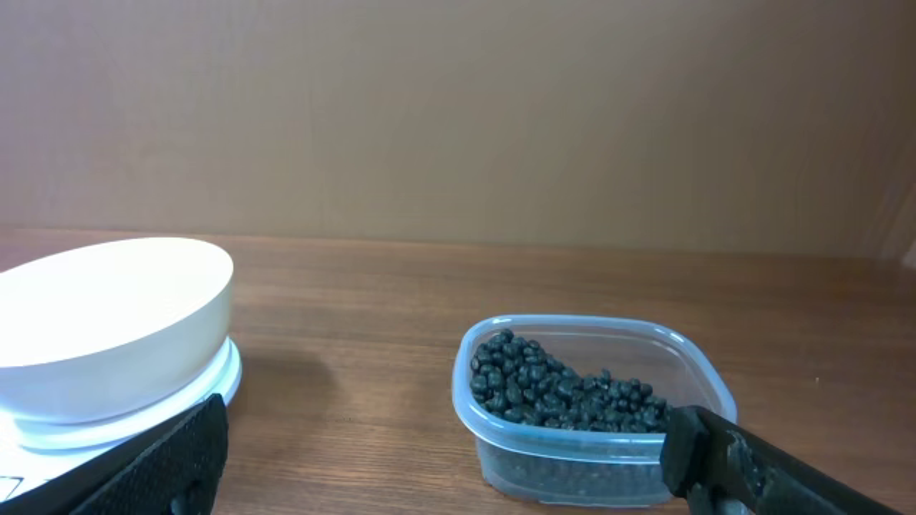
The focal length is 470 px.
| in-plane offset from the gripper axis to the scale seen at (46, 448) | left 24.6cm, then down 14.9cm |
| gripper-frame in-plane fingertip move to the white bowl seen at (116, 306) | left 27.8cm, then down 12.3cm |
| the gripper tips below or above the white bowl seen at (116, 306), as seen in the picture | below |
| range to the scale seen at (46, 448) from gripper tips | 31.6cm |
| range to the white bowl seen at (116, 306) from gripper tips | 39.4cm |
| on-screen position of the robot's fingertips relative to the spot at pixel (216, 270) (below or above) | below |
